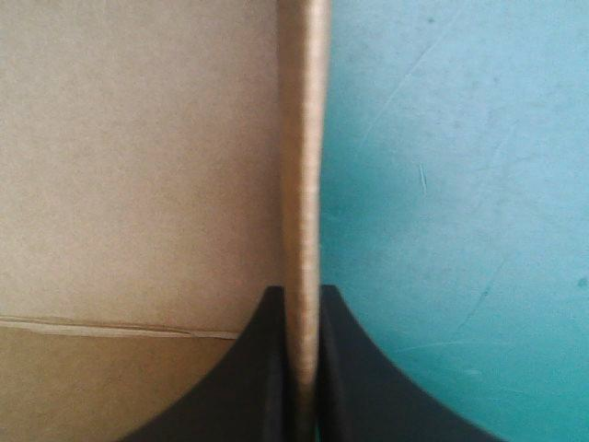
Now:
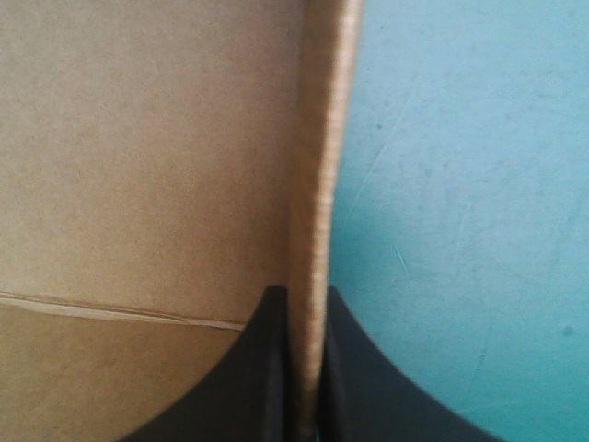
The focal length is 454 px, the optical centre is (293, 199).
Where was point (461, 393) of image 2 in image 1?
[454, 326]
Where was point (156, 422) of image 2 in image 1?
on the gripper
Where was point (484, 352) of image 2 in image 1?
[488, 289]
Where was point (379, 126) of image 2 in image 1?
[431, 20]
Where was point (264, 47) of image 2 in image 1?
out of view
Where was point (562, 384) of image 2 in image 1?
[562, 335]
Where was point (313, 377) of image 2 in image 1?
moved
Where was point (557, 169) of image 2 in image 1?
out of view
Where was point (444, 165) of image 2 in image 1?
[495, 79]
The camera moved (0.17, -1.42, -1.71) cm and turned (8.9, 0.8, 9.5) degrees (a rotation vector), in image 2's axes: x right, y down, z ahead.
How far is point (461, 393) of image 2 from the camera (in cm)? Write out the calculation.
Match in image 1: (454, 326)
Lens distortion: small
Corrected for the turn = (454, 326) rotated by (-8.9, -0.8, -9.5) degrees = (481, 375)
Parallax in x = 481 - 461 = 20 px
Pixels from centre = 481 - 293 = 188 px
Depth = (focal length * move right - pixels from centre * move ahead) / parallax = (454 * 0.17 - 188 * (-1.71)) / 20 = (77.18 - (-321.48)) / 20 = 398.66 / 20 = 19.9 cm
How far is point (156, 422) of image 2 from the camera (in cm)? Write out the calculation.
Match in image 1: it moves with the camera, so can't triangulate
Depth ~ 6.4 cm
